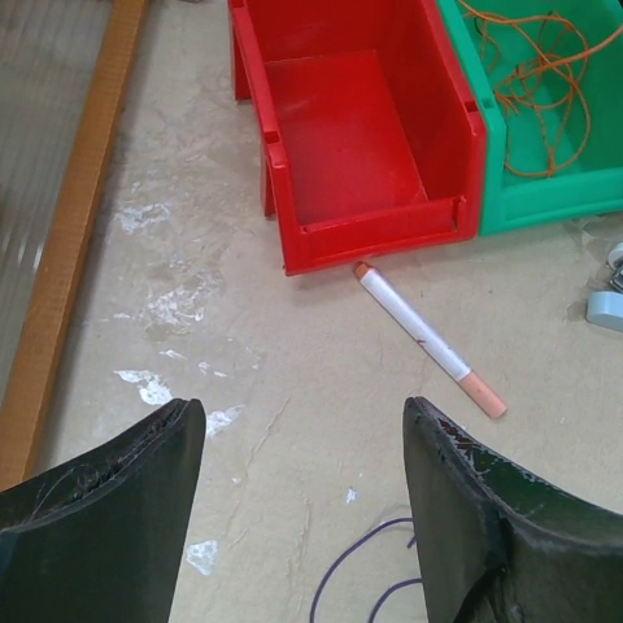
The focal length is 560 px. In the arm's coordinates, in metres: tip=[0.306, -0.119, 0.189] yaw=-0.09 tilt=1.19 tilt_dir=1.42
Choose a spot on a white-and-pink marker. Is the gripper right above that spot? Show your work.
White-and-pink marker: at (445, 357)
Going straight down, the gripper lands at: (271, 469)
Offset right in the picture ≈ 0.101 m
Offset up in the picture ≈ 0.065 m
Picture right, in the arm's axes = (cos(yaw), sin(yaw)) = (cos(-0.09), sin(-0.09)) = (0.996, -0.090)
Picture up, in the arm's axes = (-sin(yaw), cos(yaw)) = (0.090, 0.996)
Move = offset right · picture right + offset up · picture up = 0.101 · (0.996, -0.090) + 0.065 · (0.090, 0.996) = (0.106, 0.056) m
Goal = tip + move = (0.306, -0.119) + (0.106, 0.056) = (0.412, -0.063) m
Length of the move = √(0.106² + 0.056²) = 0.120 m
Lined up (within 0.02 m)? 0.120 ≥ 0.02, so no
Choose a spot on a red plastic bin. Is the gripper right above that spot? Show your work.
Red plastic bin: at (351, 78)
Going straight down, the gripper lands at: (271, 469)
Offset right in the picture ≈ 0.046 m
Offset up in the picture ≈ 0.268 m
Picture right, in the arm's axes = (cos(yaw), sin(yaw)) = (cos(-0.09), sin(-0.09)) = (0.996, -0.090)
Picture up, in the arm's axes = (-sin(yaw), cos(yaw)) = (0.090, 0.996)
Move = offset right · picture right + offset up · picture up = 0.046 · (0.996, -0.090) + 0.268 · (0.090, 0.996) = (0.070, 0.263) m
Goal = tip + move = (0.306, -0.119) + (0.070, 0.263) = (0.376, 0.144) m
Length of the move = √(0.070² + 0.263²) = 0.272 m
Lined up (within 0.02 m)? 0.272 ≥ 0.02, so no
